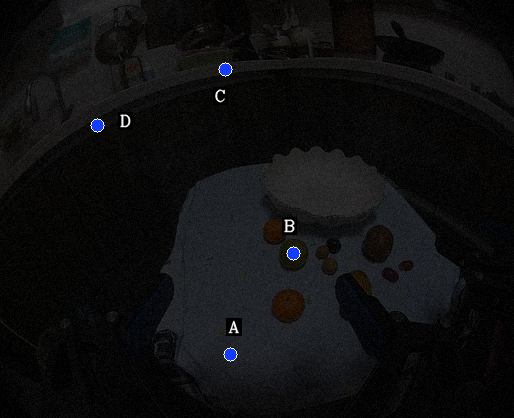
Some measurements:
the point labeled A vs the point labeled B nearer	point labeled A
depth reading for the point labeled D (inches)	14.1
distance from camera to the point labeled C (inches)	19.7
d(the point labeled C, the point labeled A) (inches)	27.4
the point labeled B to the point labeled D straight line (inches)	21.9
